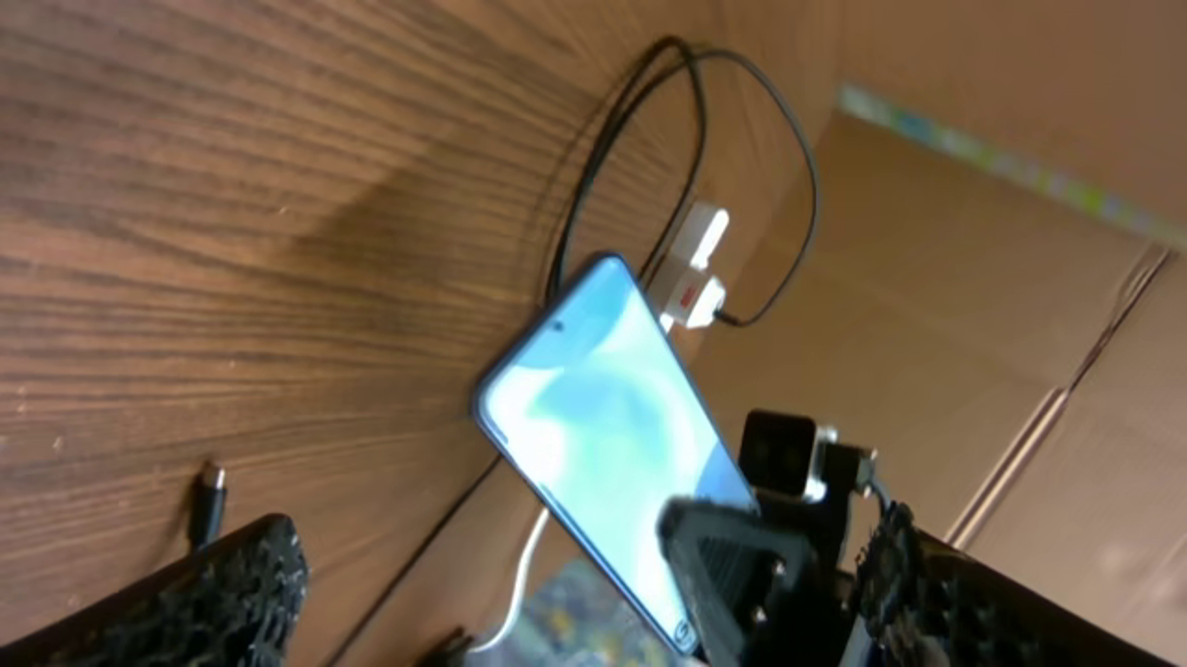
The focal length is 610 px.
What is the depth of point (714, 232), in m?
0.543
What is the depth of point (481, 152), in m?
0.251
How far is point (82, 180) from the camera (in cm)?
13.7
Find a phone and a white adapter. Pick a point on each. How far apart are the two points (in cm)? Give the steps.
Phone: at (590, 415), depth ≈ 19.6 cm
White adapter: at (687, 293), depth ≈ 51.9 cm
Difference in the image plane ≈ 10.1 cm
Depth difference = 51.9 - 19.6 = 32.3 cm
Straight-line distance = √(difference in the image plane² + depth difference²) = √(10.1² + 32.3²) = 33.8 cm
